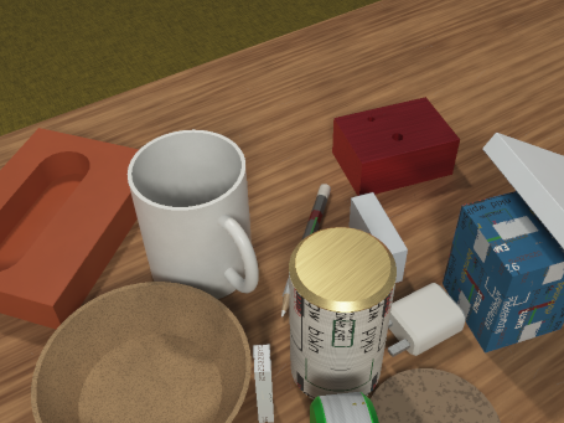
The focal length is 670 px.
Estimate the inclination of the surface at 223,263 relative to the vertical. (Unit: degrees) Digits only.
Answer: 1
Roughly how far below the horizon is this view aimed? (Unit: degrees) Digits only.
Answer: 47
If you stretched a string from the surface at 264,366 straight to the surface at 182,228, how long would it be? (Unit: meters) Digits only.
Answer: 0.117
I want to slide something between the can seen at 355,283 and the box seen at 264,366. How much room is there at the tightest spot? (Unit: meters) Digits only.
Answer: 0.019
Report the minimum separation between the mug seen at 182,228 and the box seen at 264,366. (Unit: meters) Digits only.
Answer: 0.063
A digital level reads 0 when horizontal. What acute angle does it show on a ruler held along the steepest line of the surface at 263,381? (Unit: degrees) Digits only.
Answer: 90
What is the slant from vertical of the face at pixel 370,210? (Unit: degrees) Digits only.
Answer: 90
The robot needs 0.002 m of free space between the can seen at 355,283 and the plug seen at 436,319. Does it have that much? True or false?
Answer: true
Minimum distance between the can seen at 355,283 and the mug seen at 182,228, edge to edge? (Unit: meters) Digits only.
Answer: 0.037
